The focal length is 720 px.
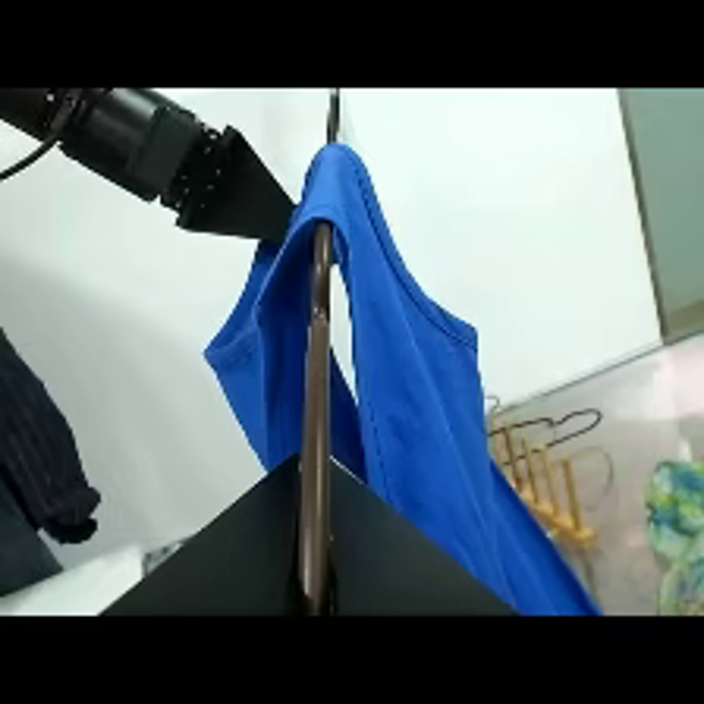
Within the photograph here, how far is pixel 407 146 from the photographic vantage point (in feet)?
3.370

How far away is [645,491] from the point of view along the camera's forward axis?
33.21 inches

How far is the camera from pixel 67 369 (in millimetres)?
1110

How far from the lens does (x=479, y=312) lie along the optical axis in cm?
113.8

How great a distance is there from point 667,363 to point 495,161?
0.440 m

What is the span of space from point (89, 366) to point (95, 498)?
8.39 inches

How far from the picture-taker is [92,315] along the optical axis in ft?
3.550

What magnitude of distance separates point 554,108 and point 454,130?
6.30 inches

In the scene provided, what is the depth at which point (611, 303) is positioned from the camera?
46.90 inches

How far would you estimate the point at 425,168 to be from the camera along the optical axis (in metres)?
1.045

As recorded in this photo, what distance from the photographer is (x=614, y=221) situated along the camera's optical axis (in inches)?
45.21

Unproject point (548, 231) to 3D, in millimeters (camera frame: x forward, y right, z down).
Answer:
(1123, 378, -246)

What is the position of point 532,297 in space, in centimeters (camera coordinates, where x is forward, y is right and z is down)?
(115.2, 36.3, -14.7)

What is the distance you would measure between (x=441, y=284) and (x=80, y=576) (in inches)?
27.85

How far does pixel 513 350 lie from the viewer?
117.1 cm

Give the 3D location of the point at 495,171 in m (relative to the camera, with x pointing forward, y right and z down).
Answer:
(1.074, 0.282, -0.323)

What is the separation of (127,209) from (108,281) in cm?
11.0

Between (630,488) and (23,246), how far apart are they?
0.881 meters
